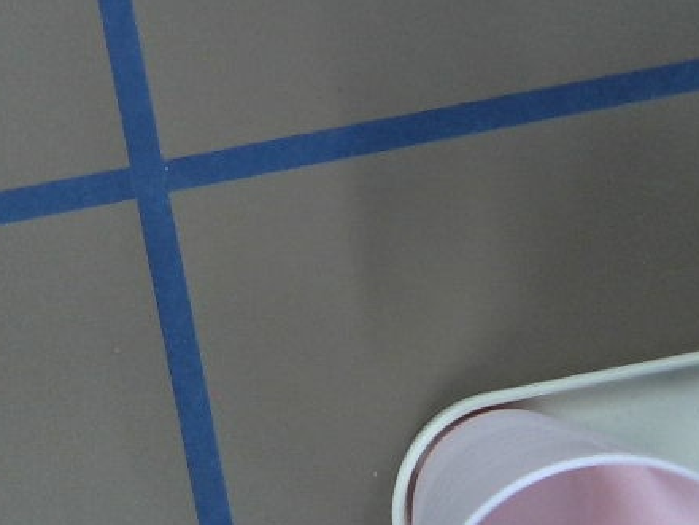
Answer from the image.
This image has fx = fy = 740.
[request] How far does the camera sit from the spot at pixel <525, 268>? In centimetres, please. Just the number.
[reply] 22.9
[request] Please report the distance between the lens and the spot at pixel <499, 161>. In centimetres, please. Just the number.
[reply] 22.7
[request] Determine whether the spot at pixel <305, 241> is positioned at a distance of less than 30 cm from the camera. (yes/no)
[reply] Yes.
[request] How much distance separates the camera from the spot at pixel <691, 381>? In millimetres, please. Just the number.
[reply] 229
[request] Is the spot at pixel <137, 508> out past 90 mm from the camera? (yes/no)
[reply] Yes.
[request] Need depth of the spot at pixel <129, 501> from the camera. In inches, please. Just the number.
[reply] 8.9
